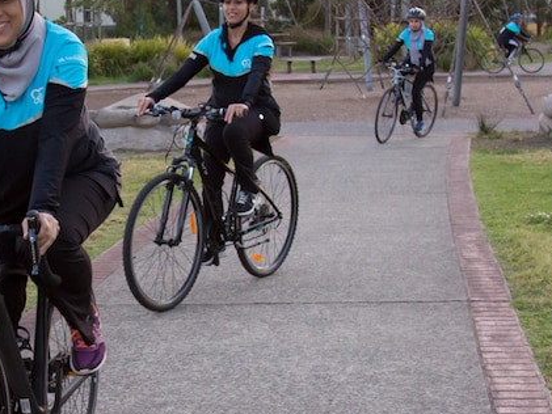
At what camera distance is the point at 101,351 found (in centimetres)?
427

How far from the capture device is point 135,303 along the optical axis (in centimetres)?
699

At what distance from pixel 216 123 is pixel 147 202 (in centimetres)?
81

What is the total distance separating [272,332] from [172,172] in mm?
1083

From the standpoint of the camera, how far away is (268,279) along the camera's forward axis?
301 inches

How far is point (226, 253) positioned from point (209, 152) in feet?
5.60

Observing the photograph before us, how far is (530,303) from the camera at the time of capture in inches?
264

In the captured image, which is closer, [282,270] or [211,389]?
[211,389]

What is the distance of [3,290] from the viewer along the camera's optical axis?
12.0ft

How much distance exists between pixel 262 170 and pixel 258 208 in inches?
14.1

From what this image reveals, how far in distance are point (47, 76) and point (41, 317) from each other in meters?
0.79

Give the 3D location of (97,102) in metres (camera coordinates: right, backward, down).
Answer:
(-3.77, -25.65, -2.21)

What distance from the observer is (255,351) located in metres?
5.86

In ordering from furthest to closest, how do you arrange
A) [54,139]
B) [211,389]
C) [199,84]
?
[199,84] > [211,389] > [54,139]

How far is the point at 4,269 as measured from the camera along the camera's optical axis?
3490 millimetres

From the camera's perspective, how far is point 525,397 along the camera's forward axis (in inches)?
198

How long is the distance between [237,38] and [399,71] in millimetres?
9173

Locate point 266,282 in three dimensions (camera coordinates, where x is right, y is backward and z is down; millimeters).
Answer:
(-57, -7561, 466)

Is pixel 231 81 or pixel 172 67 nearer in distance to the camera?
pixel 231 81

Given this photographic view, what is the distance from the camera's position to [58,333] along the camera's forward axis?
449 cm

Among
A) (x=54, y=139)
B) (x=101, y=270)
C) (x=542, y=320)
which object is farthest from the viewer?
(x=101, y=270)

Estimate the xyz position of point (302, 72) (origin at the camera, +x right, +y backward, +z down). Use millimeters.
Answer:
(803, -38272, -4179)
